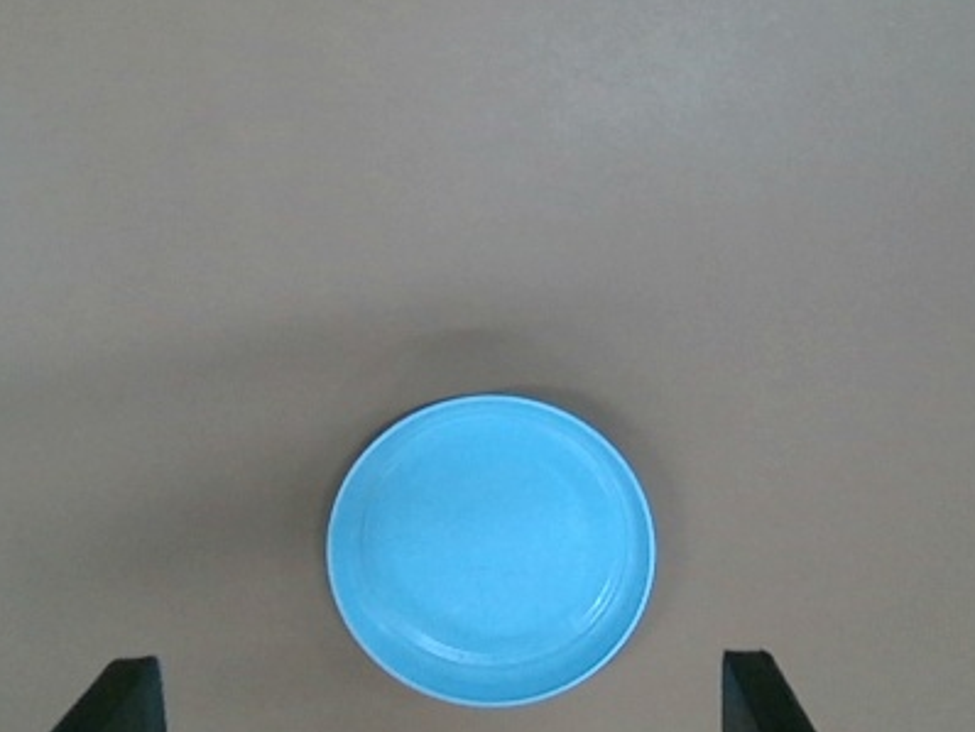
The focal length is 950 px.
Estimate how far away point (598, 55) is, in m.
0.548
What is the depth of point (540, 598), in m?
0.594
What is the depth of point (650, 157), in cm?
55.7
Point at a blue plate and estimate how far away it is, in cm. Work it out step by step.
Pixel: (493, 552)
Endpoints: (327, 550), (655, 550)
Apparent size = 655 - 327 = 328 px
Real size ≈ 19.7 cm
Distance from the camera = focal length * real size / apparent size = 950 * 19.7 / 328 = 57.1 cm
